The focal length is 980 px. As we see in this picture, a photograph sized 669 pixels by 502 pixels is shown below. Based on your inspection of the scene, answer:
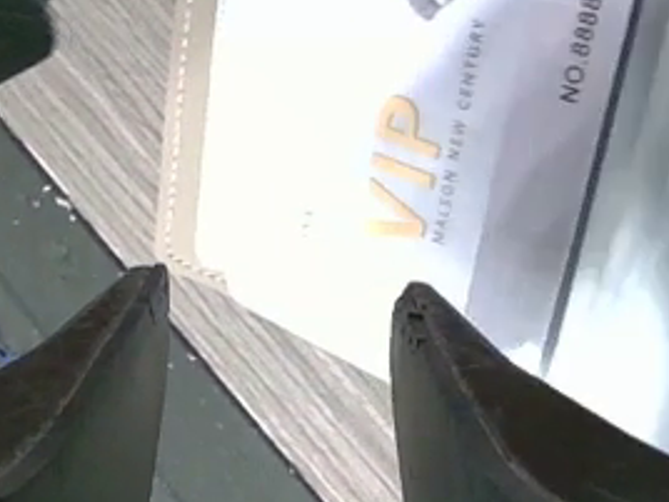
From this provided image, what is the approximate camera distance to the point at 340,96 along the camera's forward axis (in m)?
0.17

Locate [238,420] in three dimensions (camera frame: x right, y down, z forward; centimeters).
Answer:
(-2.2, 3.9, 22.8)

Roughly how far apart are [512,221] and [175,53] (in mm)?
79

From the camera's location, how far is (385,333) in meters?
0.18

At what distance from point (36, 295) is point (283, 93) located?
11.0 centimetres

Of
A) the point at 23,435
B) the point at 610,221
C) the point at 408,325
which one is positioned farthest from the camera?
the point at 610,221

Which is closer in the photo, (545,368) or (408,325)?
(408,325)

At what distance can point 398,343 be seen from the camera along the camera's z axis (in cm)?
13.5

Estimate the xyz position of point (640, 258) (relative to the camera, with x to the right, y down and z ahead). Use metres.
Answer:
(0.047, 0.001, 0.154)

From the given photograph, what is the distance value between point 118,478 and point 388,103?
0.260 ft

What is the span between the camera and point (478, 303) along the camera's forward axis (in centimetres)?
16.6

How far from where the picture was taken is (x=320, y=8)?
0.545 feet

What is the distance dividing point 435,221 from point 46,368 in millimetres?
80

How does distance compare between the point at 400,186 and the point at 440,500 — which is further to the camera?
the point at 400,186

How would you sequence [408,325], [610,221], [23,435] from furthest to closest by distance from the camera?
1. [610,221]
2. [408,325]
3. [23,435]

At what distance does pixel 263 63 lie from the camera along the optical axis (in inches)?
7.02

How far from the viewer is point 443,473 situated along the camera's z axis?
0.10 meters

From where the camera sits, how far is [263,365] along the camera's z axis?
0.22 meters

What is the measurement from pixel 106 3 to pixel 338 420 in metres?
0.10

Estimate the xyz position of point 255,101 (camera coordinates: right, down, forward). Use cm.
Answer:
(-1.5, -2.8, 18.2)

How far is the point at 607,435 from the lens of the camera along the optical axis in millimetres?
89
